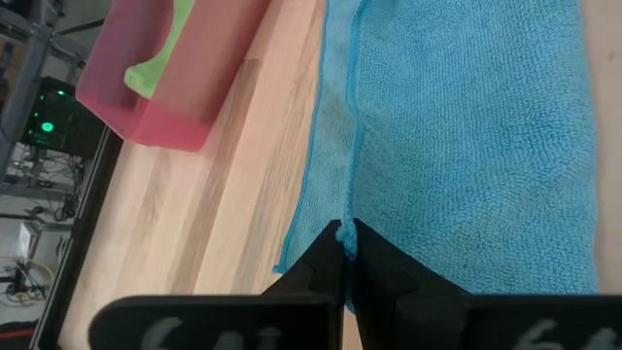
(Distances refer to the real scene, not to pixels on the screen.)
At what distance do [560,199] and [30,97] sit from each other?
293.1cm

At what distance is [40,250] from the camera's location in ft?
8.59

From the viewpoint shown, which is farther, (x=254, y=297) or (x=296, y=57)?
(x=296, y=57)

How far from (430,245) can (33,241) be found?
3.44 m

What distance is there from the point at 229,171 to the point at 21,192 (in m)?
3.06

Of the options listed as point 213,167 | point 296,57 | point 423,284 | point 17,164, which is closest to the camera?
point 423,284

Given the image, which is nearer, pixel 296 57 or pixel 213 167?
pixel 296 57

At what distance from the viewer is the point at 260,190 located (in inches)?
10.12

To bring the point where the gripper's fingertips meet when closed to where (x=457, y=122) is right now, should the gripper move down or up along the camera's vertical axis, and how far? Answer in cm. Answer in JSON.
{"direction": "up", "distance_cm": 4.9}

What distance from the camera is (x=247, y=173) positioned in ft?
0.89

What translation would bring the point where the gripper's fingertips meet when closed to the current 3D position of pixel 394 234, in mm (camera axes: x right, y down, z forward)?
(34, 12, 65)

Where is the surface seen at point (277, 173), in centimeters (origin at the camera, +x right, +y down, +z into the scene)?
(-2.9, -0.4, 25.1)

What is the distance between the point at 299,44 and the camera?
0.27 metres

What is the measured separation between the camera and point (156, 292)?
12.02 inches

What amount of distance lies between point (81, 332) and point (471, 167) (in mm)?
453

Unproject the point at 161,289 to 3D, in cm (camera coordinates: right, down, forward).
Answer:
(-14.7, 10.7, 30.1)

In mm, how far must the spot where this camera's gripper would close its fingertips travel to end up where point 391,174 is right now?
87

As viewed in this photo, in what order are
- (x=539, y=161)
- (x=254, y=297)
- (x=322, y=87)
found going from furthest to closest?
(x=322, y=87), (x=539, y=161), (x=254, y=297)

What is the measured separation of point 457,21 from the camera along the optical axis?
0.19m

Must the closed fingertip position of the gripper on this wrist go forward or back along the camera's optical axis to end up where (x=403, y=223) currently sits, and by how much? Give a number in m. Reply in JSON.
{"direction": "forward", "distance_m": 0.065}

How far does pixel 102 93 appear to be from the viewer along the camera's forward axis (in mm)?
366

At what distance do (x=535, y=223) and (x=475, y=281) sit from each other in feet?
0.12

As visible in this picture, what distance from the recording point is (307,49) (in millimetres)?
263

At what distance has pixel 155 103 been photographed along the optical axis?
262mm

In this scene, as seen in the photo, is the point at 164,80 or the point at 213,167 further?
the point at 213,167

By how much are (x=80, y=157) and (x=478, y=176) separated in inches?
118.38

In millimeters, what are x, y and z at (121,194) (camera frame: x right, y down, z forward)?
(-238, 21, 388)
